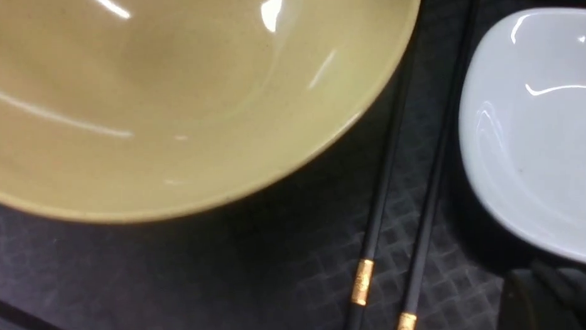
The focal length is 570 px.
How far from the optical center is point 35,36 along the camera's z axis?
0.943 feet

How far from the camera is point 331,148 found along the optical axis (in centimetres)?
29.2

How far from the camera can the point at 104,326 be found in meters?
0.27

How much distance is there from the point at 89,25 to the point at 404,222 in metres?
0.19

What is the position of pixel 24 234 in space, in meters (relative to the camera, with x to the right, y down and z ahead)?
(-0.130, 0.034, 0.290)

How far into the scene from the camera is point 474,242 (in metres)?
0.26

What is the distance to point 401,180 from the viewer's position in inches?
11.01

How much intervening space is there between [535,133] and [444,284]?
89 mm

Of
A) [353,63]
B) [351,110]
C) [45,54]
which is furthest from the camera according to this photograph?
[45,54]

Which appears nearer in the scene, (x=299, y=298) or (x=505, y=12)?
(x=299, y=298)

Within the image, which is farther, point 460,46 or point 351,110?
point 460,46

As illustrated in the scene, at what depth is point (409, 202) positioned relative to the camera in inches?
10.80

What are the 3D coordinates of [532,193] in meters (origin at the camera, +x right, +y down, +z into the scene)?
(0.112, 0.014, 0.260)

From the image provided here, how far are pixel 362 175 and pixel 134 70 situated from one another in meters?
0.13

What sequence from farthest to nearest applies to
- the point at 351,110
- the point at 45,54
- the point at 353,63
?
1. the point at 45,54
2. the point at 353,63
3. the point at 351,110

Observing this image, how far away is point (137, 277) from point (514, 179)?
18.2 cm

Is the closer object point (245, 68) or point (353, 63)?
point (353, 63)

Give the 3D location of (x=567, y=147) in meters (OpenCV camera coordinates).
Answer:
(0.134, -0.009, 0.271)

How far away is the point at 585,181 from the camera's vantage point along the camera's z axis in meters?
0.26

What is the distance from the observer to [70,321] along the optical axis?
0.27 meters

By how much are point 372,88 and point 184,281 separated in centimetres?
13.0

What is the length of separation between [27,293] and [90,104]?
0.307ft

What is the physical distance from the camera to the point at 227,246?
0.903 ft
